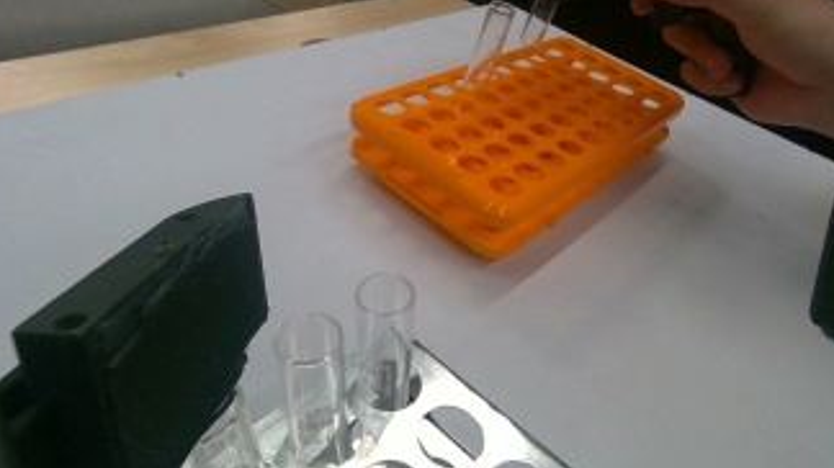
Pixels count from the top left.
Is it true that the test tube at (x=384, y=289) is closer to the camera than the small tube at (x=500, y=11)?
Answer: yes
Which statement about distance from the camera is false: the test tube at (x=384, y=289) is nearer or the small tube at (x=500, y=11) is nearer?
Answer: the small tube is nearer
